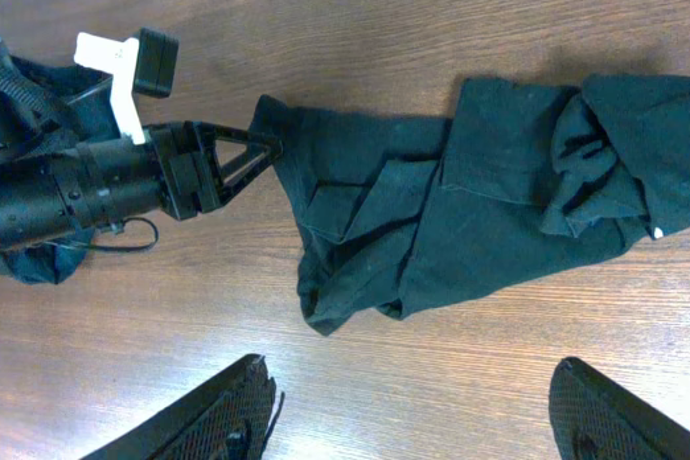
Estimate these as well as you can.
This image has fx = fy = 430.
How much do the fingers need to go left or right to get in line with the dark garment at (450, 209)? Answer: Right: 2.9 cm
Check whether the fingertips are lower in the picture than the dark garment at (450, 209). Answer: Yes
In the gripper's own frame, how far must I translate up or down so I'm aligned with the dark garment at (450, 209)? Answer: Down: 5.7 cm
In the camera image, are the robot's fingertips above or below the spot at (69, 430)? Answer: Above
